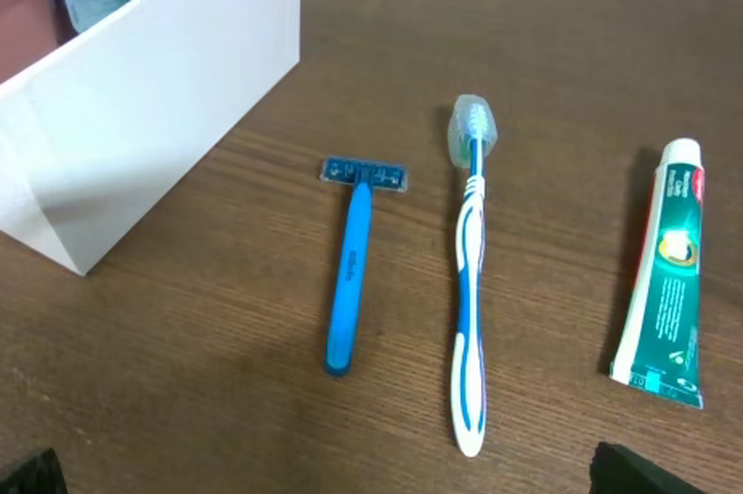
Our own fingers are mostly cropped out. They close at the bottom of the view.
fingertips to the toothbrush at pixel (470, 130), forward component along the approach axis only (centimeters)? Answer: 20.1
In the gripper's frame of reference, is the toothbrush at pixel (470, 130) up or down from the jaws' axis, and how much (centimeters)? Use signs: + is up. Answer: 3.4
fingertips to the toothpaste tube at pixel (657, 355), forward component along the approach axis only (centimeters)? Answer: 10.8
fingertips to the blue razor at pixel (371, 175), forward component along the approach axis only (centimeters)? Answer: 18.9
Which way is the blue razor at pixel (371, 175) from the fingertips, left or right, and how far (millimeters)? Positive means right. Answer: 27
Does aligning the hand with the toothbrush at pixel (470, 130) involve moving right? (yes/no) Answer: Yes.
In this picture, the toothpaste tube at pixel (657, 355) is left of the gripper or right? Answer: right
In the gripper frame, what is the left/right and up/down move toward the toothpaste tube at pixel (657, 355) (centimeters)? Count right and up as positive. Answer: 13.8, -4.1
